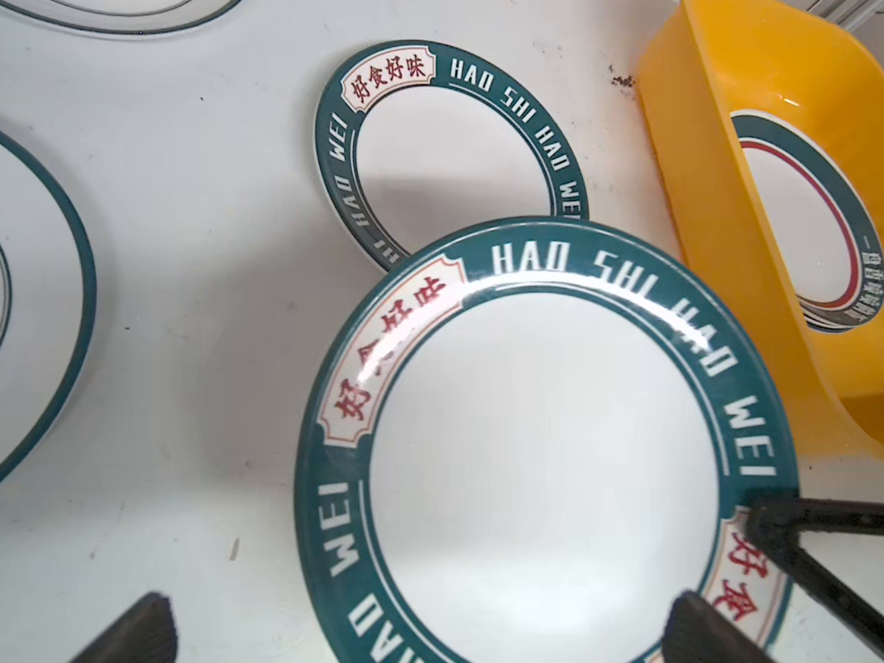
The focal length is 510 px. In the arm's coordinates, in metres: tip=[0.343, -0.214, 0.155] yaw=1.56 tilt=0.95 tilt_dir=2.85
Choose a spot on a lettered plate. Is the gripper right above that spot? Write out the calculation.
Lettered plate: at (548, 432)
Where the gripper would land: (318, 603)
Offset right in the image ~ 0.079 m
Offset up in the image ~ 0.054 m
Image right, in the arm's axes = (cos(yaw), sin(yaw)) = (cos(1.56), sin(1.56)) = (0.011, 1.000)
Image up, in the arm's axes = (-sin(yaw), cos(yaw)) = (-1.000, 0.011)
Move = offset right * image right + offset up * image up = 0.079 * (0.011, 1.000) + 0.054 * (-1.000, 0.011) = (-0.053, 0.080) m
New position = tip + move = (0.343, -0.214) + (-0.053, 0.080) = (0.290, -0.134) m
Distance to move = sqrt((-0.053)**2 + 0.080**2) = 0.096 m
Lined up (within 0.02 m)? 0.096 >= 0.02, so no
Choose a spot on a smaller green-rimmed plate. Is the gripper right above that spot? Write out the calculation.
Smaller green-rimmed plate: at (462, 153)
Where the gripper would land: (318, 603)
Offset right in the image ~ 0.083 m
Offset up in the image ~ 0.238 m
Image right, in the arm's axes = (cos(yaw), sin(yaw)) = (cos(1.56), sin(1.56)) = (0.011, 1.000)
Image up, in the arm's axes = (-sin(yaw), cos(yaw)) = (-1.000, 0.011)
Move = offset right * image right + offset up * image up = 0.083 * (0.011, 1.000) + 0.238 * (-1.000, 0.011) = (-0.237, 0.086) m
New position = tip + move = (0.343, -0.214) + (-0.237, 0.086) = (0.106, -0.128) m
Distance to move = sqrt((-0.237)**2 + 0.086**2) = 0.252 m
Lined up (within 0.02 m)? 0.252 >= 0.02, so no
